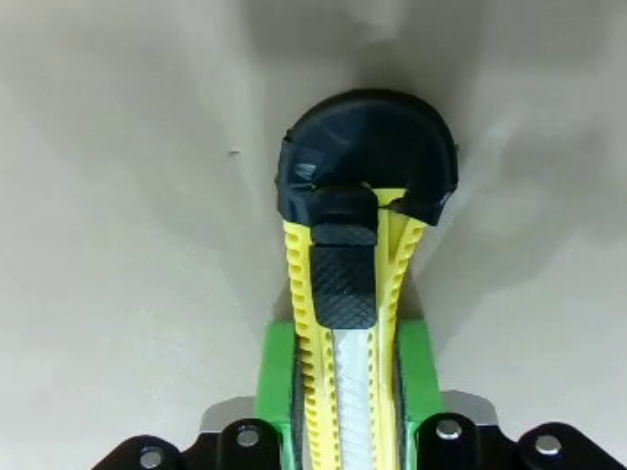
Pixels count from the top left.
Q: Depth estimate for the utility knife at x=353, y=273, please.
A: approximately 13.8 centimetres
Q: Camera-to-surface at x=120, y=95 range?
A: approximately 13.8 centimetres
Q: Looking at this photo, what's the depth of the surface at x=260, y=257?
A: approximately 15.4 centimetres
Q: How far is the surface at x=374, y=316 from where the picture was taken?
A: approximately 14.1 centimetres
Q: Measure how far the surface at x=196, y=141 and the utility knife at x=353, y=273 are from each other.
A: approximately 4.5 centimetres
